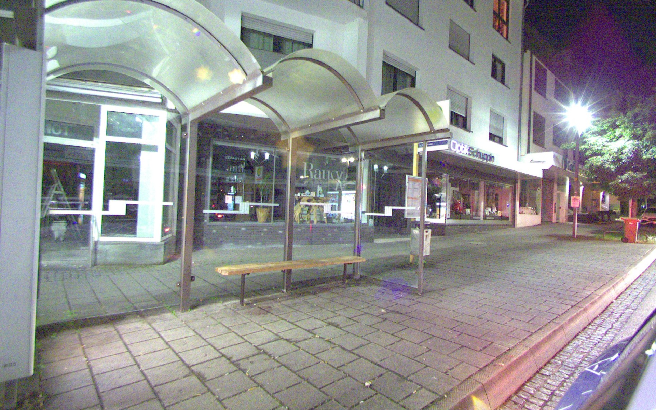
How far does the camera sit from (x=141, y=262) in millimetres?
6623

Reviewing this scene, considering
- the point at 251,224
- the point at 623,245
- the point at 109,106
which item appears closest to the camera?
the point at 109,106

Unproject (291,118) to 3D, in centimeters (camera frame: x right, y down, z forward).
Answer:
(-46, -115, 490)

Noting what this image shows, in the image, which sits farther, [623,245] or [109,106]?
[623,245]

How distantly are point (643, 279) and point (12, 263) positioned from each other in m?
12.2

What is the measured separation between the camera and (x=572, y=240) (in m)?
12.4

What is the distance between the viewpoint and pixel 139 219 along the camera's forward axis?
6.90 meters

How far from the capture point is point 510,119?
57.9 ft

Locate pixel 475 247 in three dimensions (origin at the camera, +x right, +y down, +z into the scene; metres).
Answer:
(4.50, 1.33, 10.09)

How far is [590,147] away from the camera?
51.8 ft

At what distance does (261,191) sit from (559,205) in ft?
66.6

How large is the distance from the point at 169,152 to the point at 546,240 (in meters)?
12.8

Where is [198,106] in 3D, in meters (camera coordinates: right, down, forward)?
(-1.44, -1.05, 3.91)

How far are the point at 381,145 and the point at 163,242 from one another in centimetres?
456

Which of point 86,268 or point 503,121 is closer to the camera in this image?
point 86,268

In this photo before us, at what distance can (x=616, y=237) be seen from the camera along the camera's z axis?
44.6ft

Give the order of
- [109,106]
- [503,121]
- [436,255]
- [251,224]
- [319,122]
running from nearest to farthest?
[319,122] → [109,106] → [436,255] → [251,224] → [503,121]

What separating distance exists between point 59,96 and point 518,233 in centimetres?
1601

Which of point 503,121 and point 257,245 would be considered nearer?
point 257,245

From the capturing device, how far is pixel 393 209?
5.51m

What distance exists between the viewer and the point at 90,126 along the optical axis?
25.8ft

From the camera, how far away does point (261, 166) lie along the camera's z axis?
63.4ft

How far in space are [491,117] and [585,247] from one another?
8.30m
